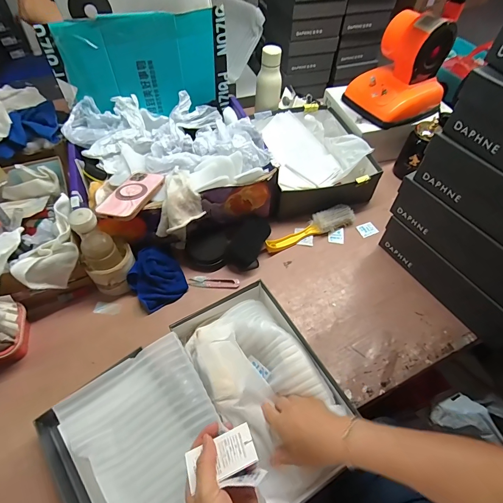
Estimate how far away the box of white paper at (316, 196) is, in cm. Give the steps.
Opposite edges: (275, 191), (382, 170)
Physical span across the line of sight ≈ 28.2 cm
Apparent span = √((382 − 275)² + (191 − 170)²) = 109 px
Focal length ≈ 330 px
Distance = focal length × physical span ÷ apparent span = 330 × 28.2 ÷ 109 = 85.4 cm
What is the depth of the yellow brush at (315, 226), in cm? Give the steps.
Opposite edges: (265, 245), (353, 211)
Physical span across the line of sight ≈ 21.7 cm
Apparent span = √((353 − 265)² + (245 − 211)²) = 94 px
Distance = focal length × physical span ÷ apparent span = 330 × 21.7 ÷ 94 = 76.2 cm
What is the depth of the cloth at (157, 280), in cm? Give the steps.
Opposite edges: (141, 250), (169, 304)
Physical span across the line of sight ≈ 12.1 cm
Apparent span = √((169 − 141)² + (304 − 250)²) = 61 px
Distance = focal length × physical span ÷ apparent span = 330 × 12.1 ÷ 61 = 65.5 cm
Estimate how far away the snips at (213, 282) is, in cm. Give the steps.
Opposite edges: (188, 280), (239, 285)
Physical span across the line of sight ≈ 10.8 cm
Apparent span = √((239 − 188)² + (285 − 280)²) = 51 px
Distance = focal length × physical span ÷ apparent span = 330 × 10.8 ÷ 51 = 69.9 cm
